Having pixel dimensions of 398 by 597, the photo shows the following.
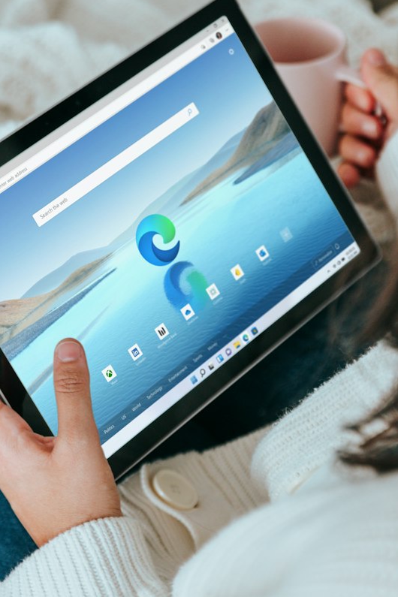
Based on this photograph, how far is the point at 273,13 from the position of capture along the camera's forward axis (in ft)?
3.36

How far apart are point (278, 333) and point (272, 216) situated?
97 millimetres

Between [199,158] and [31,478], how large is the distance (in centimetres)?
28

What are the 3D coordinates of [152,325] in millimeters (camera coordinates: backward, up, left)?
(-671, -21, 36)

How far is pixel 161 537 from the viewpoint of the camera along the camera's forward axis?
27.2 inches

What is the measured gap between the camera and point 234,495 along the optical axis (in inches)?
28.7

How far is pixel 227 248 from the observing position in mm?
706

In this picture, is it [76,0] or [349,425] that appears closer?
[349,425]

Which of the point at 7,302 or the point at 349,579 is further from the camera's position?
the point at 7,302

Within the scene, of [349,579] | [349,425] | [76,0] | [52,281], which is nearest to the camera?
[349,579]

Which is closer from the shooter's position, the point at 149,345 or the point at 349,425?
the point at 349,425

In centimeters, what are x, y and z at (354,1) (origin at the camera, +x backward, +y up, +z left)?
(-110, 37, -19)

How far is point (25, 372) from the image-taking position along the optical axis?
63 cm

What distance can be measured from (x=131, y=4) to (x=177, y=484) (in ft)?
2.20

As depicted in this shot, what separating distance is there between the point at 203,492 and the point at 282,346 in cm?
17

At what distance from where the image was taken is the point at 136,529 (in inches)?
23.9

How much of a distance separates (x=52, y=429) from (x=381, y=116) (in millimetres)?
440

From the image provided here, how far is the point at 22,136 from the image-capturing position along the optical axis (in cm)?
62

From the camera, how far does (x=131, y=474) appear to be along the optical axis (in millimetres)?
709

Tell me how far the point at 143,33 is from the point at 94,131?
49cm

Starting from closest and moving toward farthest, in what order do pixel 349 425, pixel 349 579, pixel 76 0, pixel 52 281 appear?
pixel 349 579, pixel 349 425, pixel 52 281, pixel 76 0

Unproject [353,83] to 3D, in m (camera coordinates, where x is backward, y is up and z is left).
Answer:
(-0.81, 0.20, -0.14)

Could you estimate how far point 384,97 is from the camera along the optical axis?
834 mm
